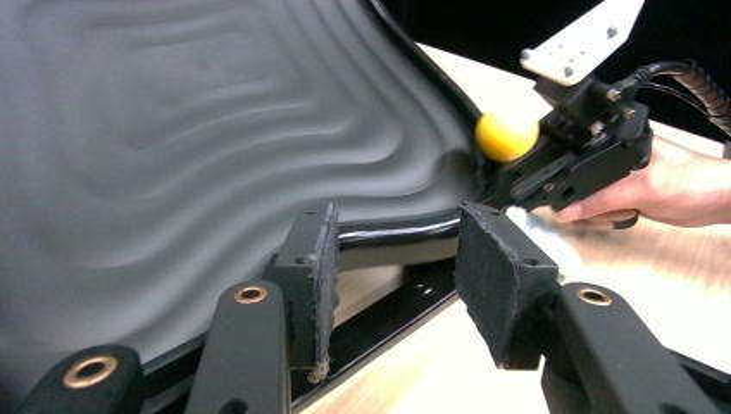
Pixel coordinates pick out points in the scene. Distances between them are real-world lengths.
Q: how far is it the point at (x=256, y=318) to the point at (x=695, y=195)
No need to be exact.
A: 12 inches.
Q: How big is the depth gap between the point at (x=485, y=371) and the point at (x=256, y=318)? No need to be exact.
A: 7 inches.
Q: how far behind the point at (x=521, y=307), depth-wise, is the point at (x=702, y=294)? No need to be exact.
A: 9 inches.
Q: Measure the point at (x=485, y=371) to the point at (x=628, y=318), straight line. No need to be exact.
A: 8 inches.
